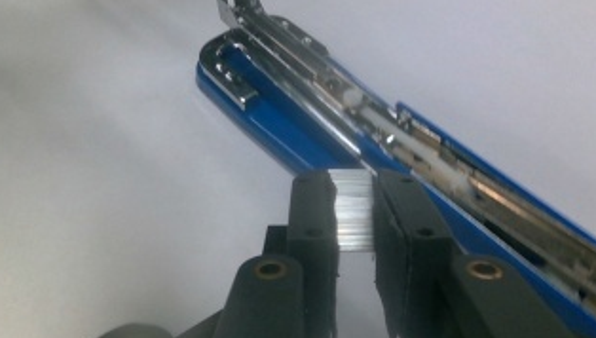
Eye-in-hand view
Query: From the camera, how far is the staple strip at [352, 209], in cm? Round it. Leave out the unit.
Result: 9
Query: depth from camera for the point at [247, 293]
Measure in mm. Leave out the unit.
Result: 63
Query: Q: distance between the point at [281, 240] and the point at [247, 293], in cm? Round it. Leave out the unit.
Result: 2
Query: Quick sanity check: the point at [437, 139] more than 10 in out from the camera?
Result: No.
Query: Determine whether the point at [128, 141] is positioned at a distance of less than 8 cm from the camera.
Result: No.
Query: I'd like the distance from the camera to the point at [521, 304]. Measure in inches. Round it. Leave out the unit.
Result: 2
